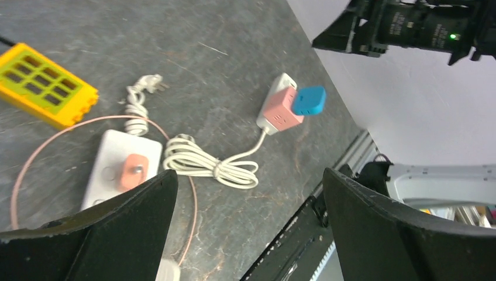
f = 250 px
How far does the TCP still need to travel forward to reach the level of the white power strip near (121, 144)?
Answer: about 13.7 centimeters
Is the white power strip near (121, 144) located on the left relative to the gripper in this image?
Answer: yes
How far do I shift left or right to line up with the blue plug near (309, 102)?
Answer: 11.0 centimeters to the right
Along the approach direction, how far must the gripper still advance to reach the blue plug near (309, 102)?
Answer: about 27.3 centimeters
